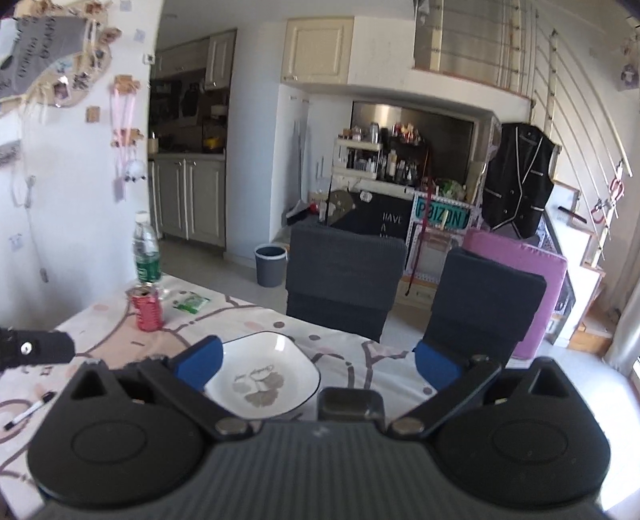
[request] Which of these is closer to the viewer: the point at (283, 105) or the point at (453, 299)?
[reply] the point at (453, 299)
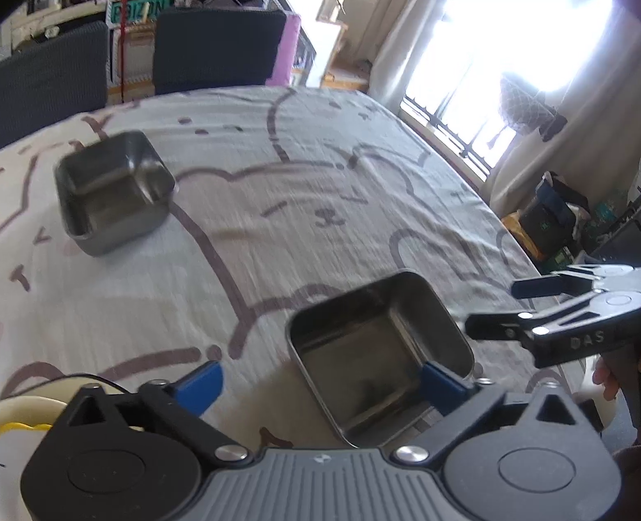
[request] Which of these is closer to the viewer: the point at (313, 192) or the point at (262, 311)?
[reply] the point at (262, 311)
